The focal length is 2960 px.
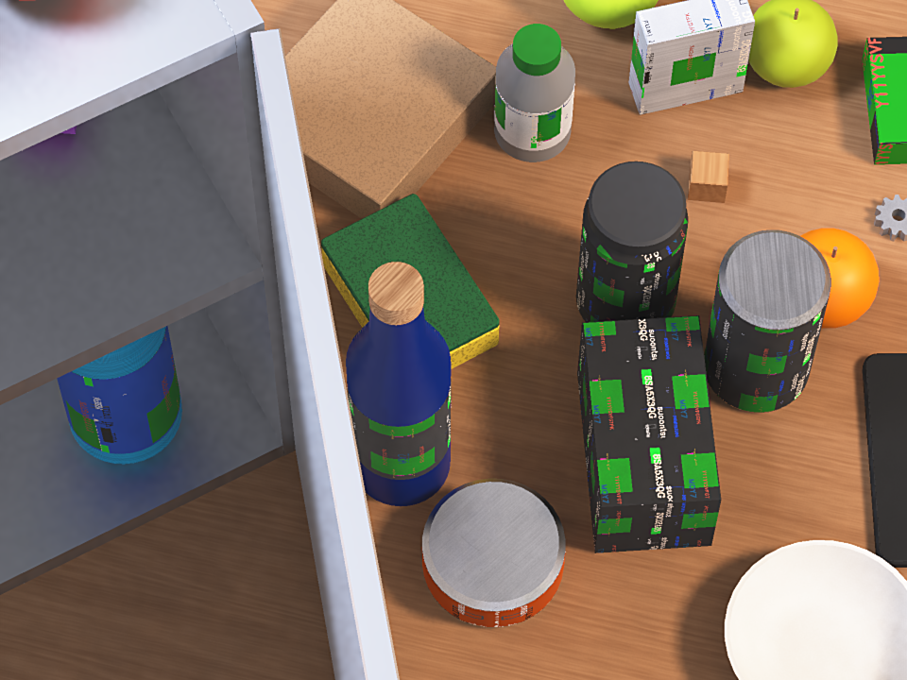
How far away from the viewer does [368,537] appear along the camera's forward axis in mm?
1272

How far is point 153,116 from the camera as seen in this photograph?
163.4 centimetres

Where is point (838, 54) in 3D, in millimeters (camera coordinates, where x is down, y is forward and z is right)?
(-187, 1943, 252)

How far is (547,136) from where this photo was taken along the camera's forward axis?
187.9 centimetres

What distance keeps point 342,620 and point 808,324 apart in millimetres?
422

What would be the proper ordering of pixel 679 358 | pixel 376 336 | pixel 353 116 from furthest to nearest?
pixel 353 116, pixel 679 358, pixel 376 336

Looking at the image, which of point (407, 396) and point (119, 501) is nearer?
point (407, 396)

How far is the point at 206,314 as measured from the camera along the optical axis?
1838 millimetres

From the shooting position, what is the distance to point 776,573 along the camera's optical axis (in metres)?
1.76

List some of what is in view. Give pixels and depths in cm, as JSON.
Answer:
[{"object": "can", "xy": [493, 552], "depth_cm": 174.6}, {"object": "gear", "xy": [888, 220], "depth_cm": 187.7}]

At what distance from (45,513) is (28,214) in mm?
244

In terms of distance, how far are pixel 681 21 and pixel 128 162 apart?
0.41 metres

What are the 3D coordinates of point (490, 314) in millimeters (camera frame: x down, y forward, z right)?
(-15, 1820, 23)

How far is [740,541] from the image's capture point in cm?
178.8

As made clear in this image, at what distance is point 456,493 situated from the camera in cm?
176.3

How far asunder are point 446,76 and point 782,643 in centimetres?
42.4

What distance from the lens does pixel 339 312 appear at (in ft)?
6.09

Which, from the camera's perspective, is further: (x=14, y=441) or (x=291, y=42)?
(x=291, y=42)
